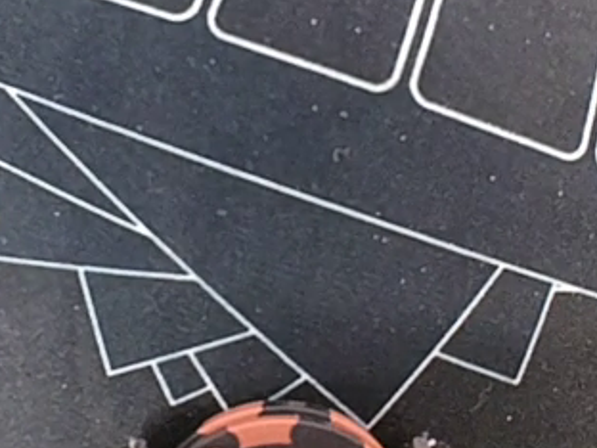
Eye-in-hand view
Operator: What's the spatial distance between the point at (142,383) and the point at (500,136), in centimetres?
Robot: 7.1 cm.
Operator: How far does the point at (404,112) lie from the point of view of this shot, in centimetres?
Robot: 10.4 cm.
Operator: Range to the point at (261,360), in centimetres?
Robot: 10.2 cm.
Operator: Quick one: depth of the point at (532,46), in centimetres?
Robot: 10.6 cm.
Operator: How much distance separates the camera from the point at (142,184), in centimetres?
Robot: 10.2 cm.
